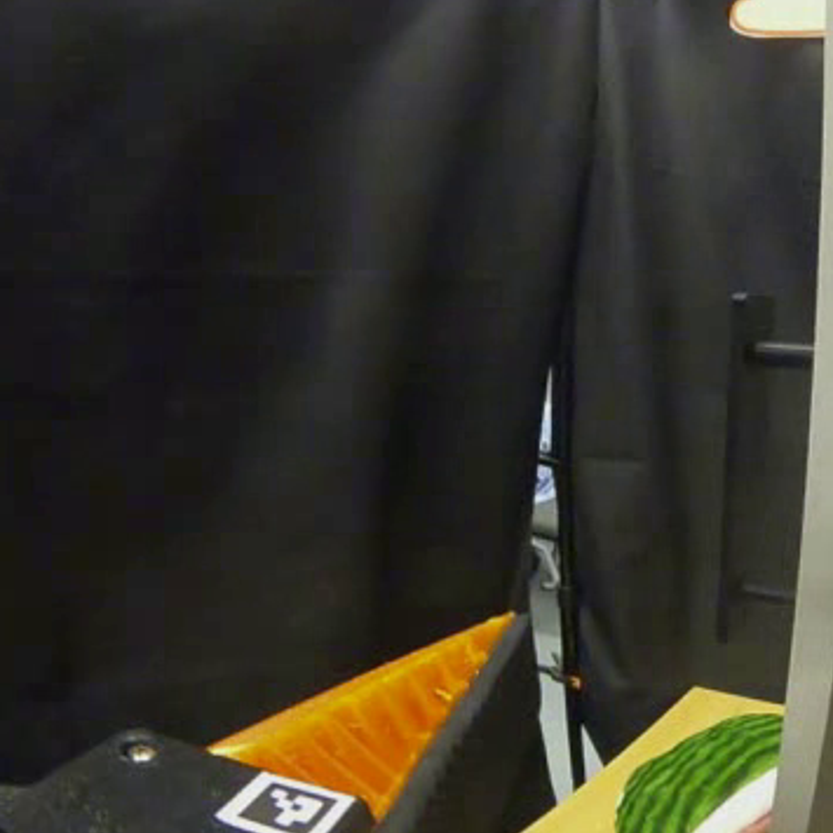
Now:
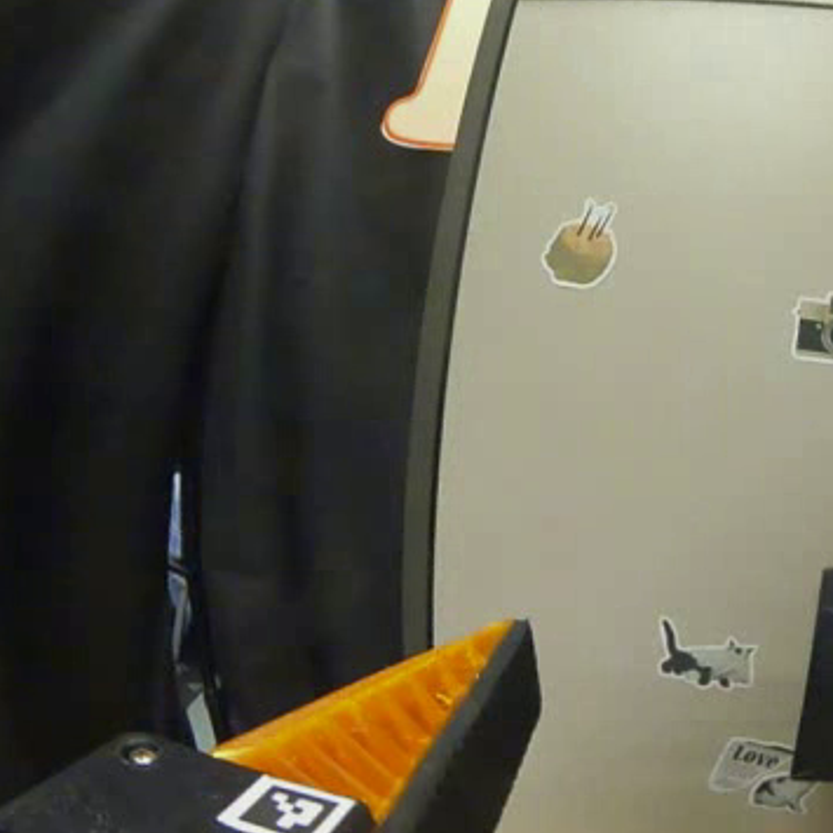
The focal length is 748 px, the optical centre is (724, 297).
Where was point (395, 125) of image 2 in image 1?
[746, 21]
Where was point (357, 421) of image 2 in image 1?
[731, 304]
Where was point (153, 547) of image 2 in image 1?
[526, 436]
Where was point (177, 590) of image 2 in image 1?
[544, 478]
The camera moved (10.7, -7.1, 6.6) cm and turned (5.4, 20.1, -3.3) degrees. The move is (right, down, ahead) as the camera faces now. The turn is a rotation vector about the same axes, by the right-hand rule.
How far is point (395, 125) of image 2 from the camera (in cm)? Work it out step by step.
Same point in image 1: (746, 21)
Lens distortion: too large to triangulate
Depth by eye ≈ 73.5 cm
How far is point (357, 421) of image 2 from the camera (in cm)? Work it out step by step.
Same point in image 1: (731, 304)
Lens distortion: too large to triangulate
Depth by eye ≈ 72.3 cm
